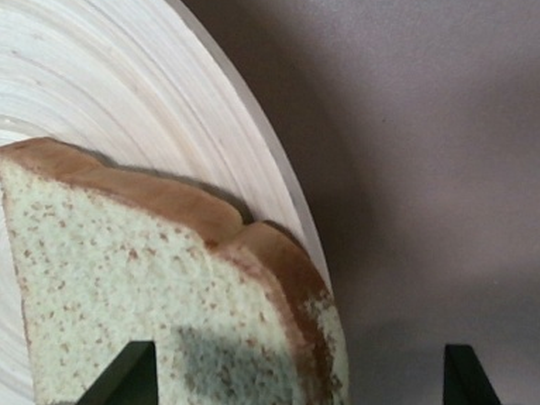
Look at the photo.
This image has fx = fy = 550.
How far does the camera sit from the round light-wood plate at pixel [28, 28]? 0.182 meters.
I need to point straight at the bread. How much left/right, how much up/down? Left 0.055 meters; up 0.031 meters.
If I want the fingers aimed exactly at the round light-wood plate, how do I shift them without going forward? Left 0.094 meters; up 0.102 meters.
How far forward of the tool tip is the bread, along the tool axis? 0.007 meters.
